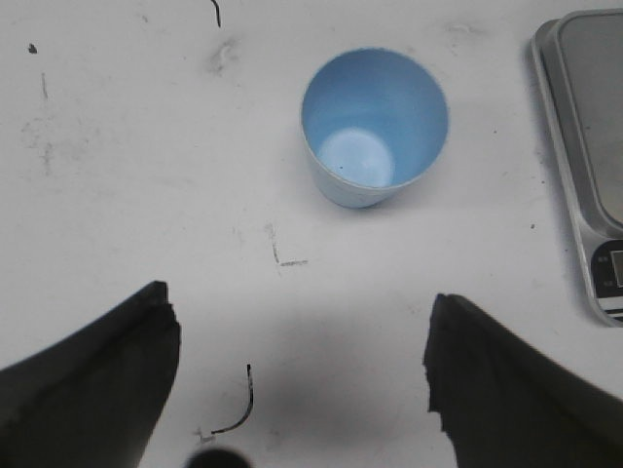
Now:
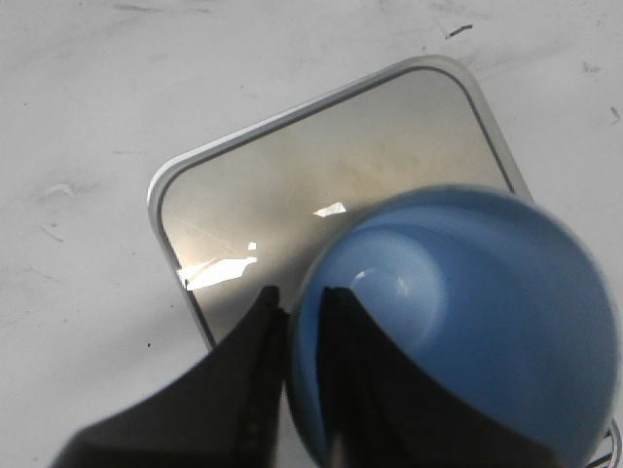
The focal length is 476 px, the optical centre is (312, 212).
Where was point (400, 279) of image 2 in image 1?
out of view
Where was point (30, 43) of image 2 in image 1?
out of view
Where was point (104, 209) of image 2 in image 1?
[486, 46]
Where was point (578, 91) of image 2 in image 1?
out of view
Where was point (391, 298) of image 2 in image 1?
out of view
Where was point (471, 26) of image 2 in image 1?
out of view
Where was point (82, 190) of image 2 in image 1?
[475, 32]
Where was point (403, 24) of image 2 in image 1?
out of view
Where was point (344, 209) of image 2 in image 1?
out of view
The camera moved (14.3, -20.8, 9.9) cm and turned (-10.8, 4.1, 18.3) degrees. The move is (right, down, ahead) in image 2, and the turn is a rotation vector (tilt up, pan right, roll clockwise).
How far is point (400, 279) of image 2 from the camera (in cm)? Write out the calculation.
Same point in image 1: out of view, so can't triangulate
Depth by eye ~ 18.9 cm
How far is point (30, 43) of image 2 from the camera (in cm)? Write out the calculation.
Same point in image 1: out of view, so can't triangulate
Depth by eye ~ 22.3 cm
